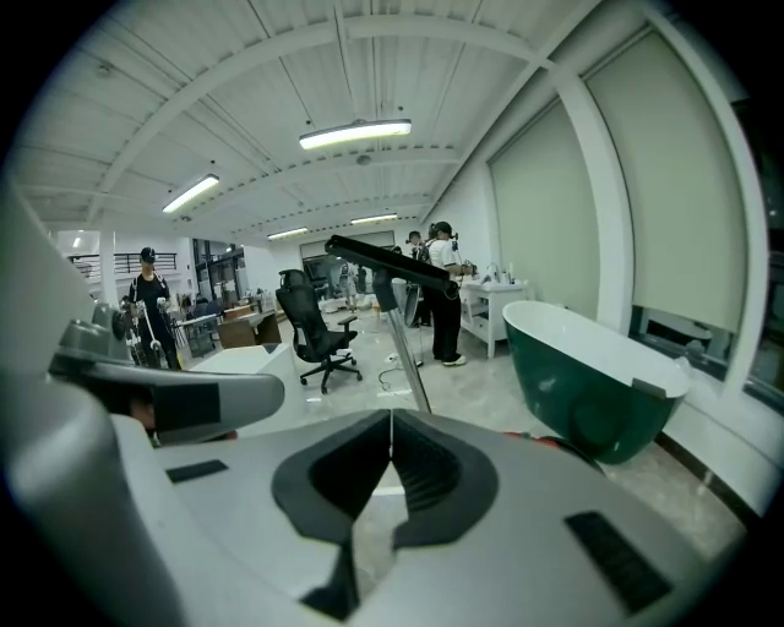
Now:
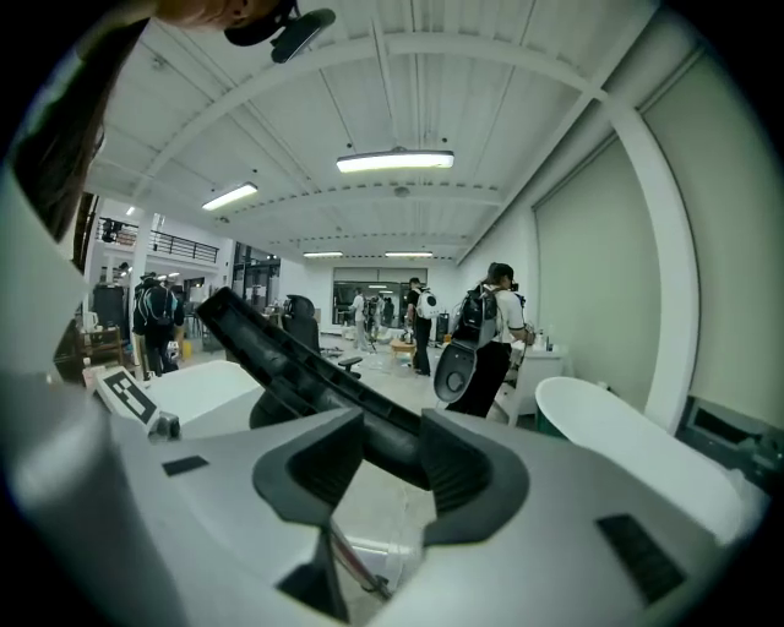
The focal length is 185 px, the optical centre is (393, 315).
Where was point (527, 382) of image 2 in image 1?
[496, 312]
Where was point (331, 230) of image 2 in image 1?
[294, 207]
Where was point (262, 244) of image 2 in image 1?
[224, 235]
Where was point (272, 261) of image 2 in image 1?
[234, 252]
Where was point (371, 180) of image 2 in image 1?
[332, 152]
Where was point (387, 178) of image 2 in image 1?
[347, 148]
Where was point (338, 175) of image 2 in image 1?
[300, 152]
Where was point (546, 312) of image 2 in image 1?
[507, 252]
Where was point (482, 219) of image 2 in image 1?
[441, 177]
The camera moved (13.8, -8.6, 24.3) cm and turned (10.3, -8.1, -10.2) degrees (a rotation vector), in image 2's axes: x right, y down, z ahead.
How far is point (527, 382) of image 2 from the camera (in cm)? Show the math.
Same point in image 1: (496, 312)
Lens distortion: too large to triangulate
Depth by eye ≈ 132.5 cm
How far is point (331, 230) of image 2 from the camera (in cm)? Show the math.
Same point in image 1: (294, 207)
Lens distortion: too large to triangulate
Depth by eye ≈ 400.7 cm
